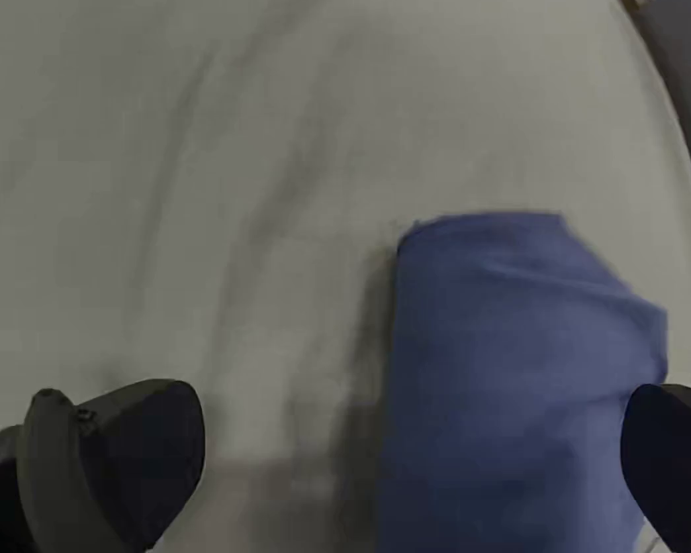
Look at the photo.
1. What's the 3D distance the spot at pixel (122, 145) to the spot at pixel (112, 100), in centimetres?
2cm
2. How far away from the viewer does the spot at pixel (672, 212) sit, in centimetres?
43cm
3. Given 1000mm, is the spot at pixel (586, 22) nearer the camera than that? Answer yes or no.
yes
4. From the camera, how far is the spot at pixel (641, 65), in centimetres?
60cm
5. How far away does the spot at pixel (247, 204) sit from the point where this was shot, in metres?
0.15m
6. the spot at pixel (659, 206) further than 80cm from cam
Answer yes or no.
no
